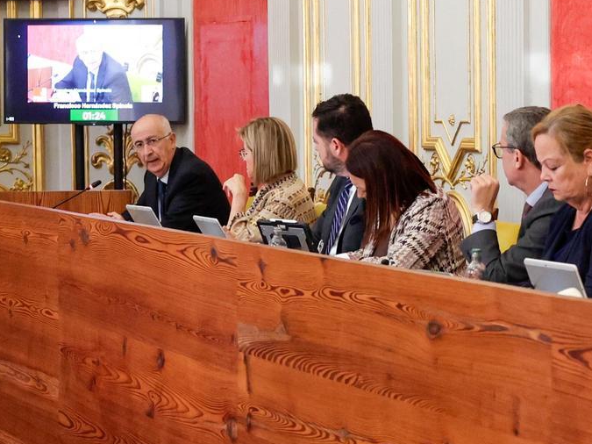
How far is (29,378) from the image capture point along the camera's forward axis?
3757mm

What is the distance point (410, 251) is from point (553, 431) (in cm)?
160

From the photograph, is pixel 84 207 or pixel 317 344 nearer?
pixel 317 344

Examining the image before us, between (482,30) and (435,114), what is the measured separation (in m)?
0.48

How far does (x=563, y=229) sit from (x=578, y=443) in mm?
1487

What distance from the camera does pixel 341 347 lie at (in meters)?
2.41

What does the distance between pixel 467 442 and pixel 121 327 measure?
132 cm

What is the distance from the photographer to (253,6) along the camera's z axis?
22.4 ft

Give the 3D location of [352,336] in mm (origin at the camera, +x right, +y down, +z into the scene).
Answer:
(102, 209, 2369)

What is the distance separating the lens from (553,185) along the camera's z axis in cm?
320

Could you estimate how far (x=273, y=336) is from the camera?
2.61 m

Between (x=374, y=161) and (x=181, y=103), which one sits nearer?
(x=374, y=161)

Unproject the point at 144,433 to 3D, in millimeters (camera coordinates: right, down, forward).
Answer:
(-369, 516, 3138)

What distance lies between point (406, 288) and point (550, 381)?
361 millimetres

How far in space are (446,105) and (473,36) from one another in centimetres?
34

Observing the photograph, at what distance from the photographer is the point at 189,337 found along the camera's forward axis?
115 inches

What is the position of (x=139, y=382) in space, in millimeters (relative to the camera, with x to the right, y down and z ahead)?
(-384, 392, 3151)

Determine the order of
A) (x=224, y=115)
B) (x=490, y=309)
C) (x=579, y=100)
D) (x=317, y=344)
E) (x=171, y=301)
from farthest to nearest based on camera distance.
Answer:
(x=224, y=115) > (x=579, y=100) > (x=171, y=301) > (x=317, y=344) > (x=490, y=309)

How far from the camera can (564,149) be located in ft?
10.6

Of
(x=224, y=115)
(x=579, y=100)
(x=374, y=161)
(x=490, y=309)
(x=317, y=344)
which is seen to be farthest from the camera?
(x=224, y=115)

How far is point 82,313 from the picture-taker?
342cm

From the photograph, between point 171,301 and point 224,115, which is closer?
point 171,301

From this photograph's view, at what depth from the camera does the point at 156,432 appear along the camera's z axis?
10.1 ft
